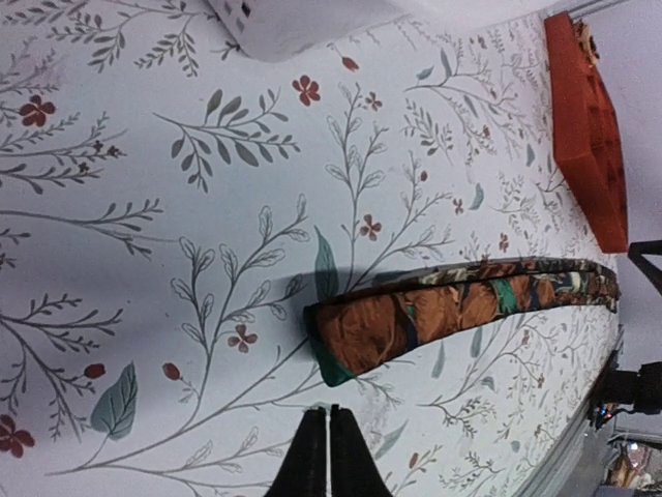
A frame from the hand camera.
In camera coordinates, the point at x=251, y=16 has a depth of 11.5cm.
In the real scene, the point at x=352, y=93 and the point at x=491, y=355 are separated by 21.5cm, point to point.
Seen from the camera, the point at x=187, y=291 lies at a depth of 13.1cm.
